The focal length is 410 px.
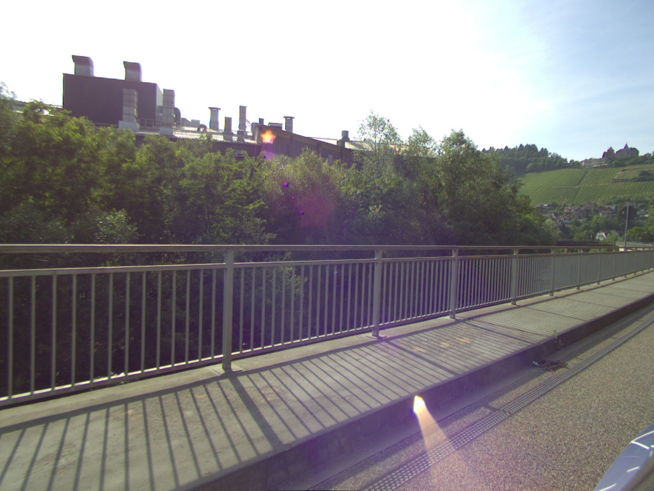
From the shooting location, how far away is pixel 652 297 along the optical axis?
11.0 meters

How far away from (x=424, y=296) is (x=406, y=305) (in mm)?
26780

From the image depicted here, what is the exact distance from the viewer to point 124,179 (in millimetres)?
22773

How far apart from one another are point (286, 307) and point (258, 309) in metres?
1.29

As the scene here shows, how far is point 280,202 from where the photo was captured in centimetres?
2655

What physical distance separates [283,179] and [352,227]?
6.92m

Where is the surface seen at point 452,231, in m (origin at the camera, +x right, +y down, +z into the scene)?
(11.38, -1.24, 36.97)

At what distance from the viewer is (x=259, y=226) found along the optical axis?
80.1 feet

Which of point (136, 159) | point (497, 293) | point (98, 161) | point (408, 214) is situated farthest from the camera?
point (408, 214)

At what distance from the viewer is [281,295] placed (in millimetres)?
18645

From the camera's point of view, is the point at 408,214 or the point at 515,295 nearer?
the point at 515,295

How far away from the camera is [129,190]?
23.4 metres

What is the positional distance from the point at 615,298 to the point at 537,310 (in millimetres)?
3681

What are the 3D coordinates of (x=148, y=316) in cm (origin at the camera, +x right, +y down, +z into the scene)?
(-846, 324, 1913)

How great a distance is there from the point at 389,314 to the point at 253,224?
12.3 metres

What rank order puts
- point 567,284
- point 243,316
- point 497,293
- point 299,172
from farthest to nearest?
point 299,172
point 243,316
point 567,284
point 497,293

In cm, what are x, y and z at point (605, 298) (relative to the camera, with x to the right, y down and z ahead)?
(663, 121, 980)

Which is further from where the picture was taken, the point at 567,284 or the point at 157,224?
the point at 157,224

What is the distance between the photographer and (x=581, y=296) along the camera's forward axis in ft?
32.6

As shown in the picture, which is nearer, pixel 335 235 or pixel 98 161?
pixel 98 161

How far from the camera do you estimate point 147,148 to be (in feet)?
79.4

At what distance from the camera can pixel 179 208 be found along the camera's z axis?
23.0 meters

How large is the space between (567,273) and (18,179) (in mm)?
24970
